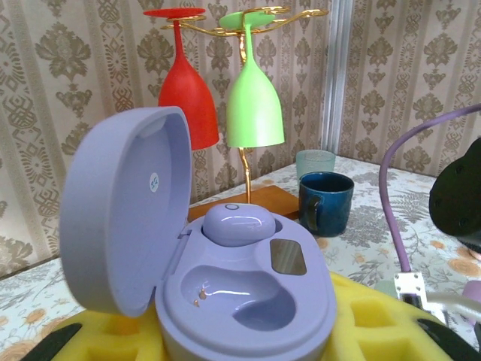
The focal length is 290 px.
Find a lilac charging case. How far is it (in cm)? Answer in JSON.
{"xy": [258, 300], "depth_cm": 6.5}
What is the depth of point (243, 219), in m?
0.082
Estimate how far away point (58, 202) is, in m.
0.448
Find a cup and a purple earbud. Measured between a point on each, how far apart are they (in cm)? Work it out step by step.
Cup: at (321, 223), depth ≈ 47.8 cm
Purple earbud: at (233, 225), depth ≈ 8.1 cm
Difference across the image ≈ 14.2 cm
Depth difference = 47.8 - 8.1 = 39.7 cm
Straight-line distance = sqrt(difference across the image^2 + depth difference^2) = sqrt(14.2^2 + 39.7^2) = 42.2 cm
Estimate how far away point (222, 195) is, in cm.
65.0
